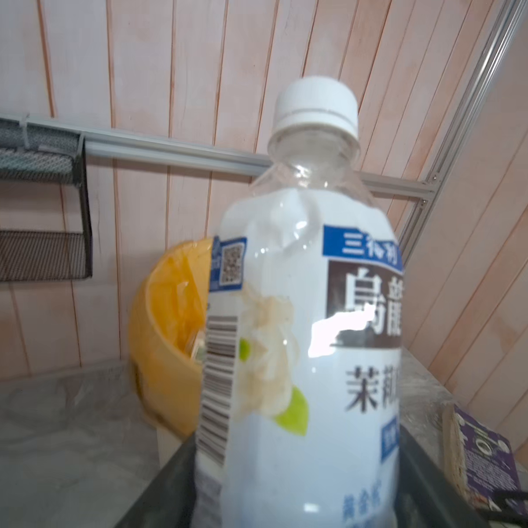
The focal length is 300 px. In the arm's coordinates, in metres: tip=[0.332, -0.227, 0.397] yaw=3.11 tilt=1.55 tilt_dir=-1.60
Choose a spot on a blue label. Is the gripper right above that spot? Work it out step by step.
Blue label: at (346, 243)
Where the gripper would land: (293, 443)
Gap right in the picture ≈ -0.001 m
Gap up in the picture ≈ 0.007 m
Picture right, in the arm's axes = (cos(yaw), sin(yaw)) = (cos(3.11), sin(3.11)) = (-1.000, 0.032)
Picture up, in the arm's axes = (-sin(yaw), cos(yaw)) = (-0.032, -1.000)
Move = gap right × picture right + gap up × picture up = -0.001 × (-1.000, 0.032) + 0.007 × (-0.032, -1.000) = (0.001, -0.007) m
Goal = tip + move = (0.332, -0.227) + (0.001, -0.007) = (0.333, -0.234) m
Length of the move = √(0.001² + (-0.007)²) = 0.007 m
Lined up (within 0.02 m)? 0.007 < 0.02, so yes
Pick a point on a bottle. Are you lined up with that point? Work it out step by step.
Bottle: at (297, 433)
Where the gripper would land: (293, 443)
Gap right in the picture ≈ -0.006 m
Gap up in the picture ≈ -0.019 m (measured in the arm's xy plane; from this camera angle, the point appears above the landing spot)
Picture right, in the arm's axes = (cos(yaw), sin(yaw)) = (cos(3.11), sin(3.11)) = (-1.000, 0.032)
Picture up, in the arm's axes = (-sin(yaw), cos(yaw)) = (-0.032, -1.000)
Move = gap right × picture right + gap up × picture up = -0.006 × (-1.000, 0.032) + (-0.019) × (-0.032, -1.000) = (0.007, 0.019) m
Goal = tip + move = (0.332, -0.227) + (0.007, 0.019) = (0.339, -0.208) m
Length of the move = √(0.007² + 0.019²) = 0.02025 m
Lined up (within 0.02 m)? 0.02025 ≥ 0.02, so no
